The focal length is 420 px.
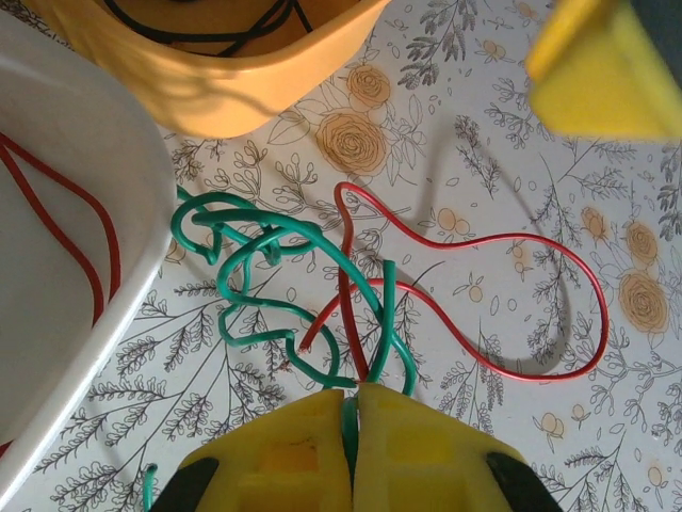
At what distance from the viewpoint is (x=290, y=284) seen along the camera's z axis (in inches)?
7.37

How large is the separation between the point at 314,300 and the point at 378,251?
0.042 metres

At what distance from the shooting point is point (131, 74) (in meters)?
0.144

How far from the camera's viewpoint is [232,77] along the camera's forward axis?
142 mm

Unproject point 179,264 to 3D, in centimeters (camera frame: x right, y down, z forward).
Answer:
(-7.0, 0.3, 17.5)

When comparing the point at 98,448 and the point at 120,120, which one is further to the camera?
the point at 98,448

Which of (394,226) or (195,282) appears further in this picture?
(394,226)

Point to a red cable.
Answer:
[461,339]

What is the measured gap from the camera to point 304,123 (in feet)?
0.705

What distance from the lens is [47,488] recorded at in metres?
0.140

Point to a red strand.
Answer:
(63, 239)

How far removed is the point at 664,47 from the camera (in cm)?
8.2

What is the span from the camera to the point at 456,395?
19.6 centimetres

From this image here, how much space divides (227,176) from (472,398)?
15.7 cm

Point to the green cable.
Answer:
(274, 256)

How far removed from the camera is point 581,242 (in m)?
0.250

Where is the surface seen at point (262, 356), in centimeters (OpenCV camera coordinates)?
(-3.4, 4.2, 17.4)

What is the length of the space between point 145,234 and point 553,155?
25.0 cm

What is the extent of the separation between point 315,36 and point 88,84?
77mm

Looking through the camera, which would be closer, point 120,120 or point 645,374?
point 120,120
